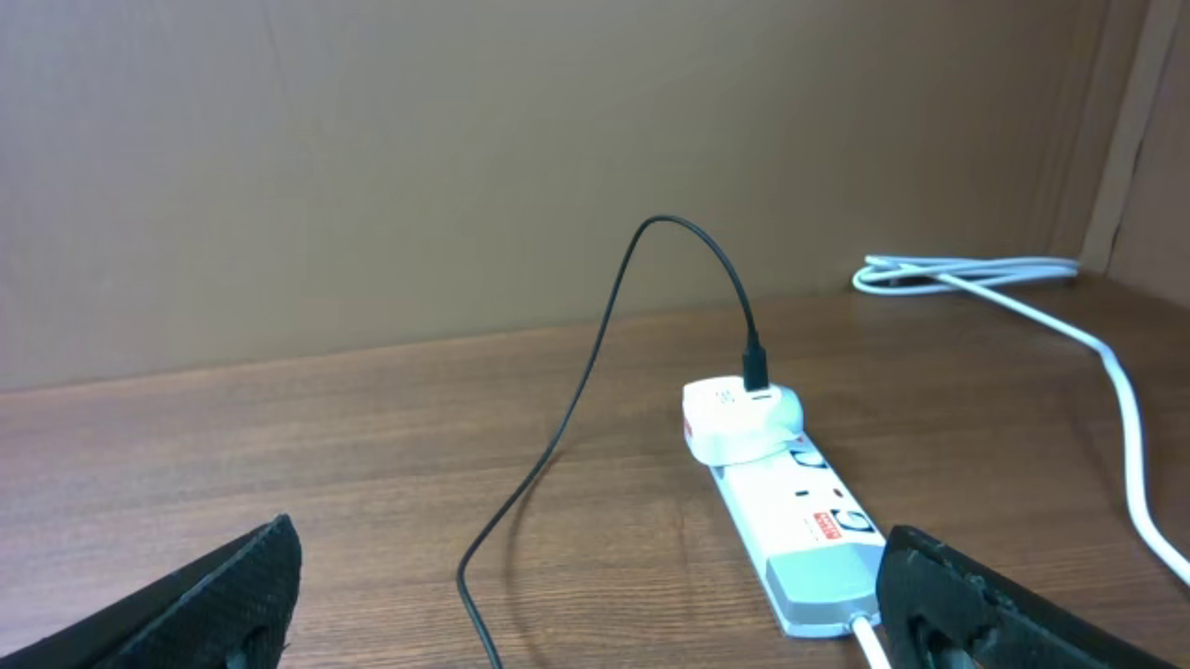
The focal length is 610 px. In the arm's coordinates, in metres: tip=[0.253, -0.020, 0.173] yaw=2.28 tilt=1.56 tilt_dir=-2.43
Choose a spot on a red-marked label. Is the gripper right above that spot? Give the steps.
Red-marked label: at (824, 519)
Going straight down, the gripper lands: below the image
Gap right in the image ≈ 0.104 m
Gap up in the image ≈ 0.172 m
Image right, in the arm's axes = (cos(yaw), sin(yaw)) = (cos(2.28), sin(2.28)) = (-0.651, 0.759)
Image up, in the arm's axes = (-sin(yaw), cos(yaw)) = (-0.759, -0.651)
Move = gap right · image right + gap up · image up = 0.104 · (-0.651, 0.759) + 0.172 · (-0.759, -0.651) = (-0.198, -0.033) m
New position = tip + move = (0.253, -0.020) + (-0.198, -0.033) = (0.055, -0.053) m
Distance to move = √((-0.198)² + (-0.033)²) = 0.201 m
Lined up (within 0.02 m)? 0.201 ≥ 0.02, so no
